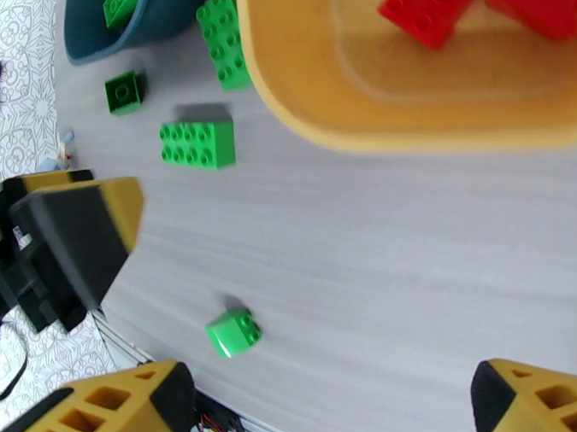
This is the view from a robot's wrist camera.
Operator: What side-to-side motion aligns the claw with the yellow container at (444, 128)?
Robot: I'd say 35 mm right.
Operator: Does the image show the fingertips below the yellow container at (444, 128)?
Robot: Yes.
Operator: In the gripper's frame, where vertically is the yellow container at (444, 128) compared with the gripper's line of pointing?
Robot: Moving 54 mm up aligns it.
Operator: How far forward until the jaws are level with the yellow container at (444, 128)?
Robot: Around 62 mm forward.
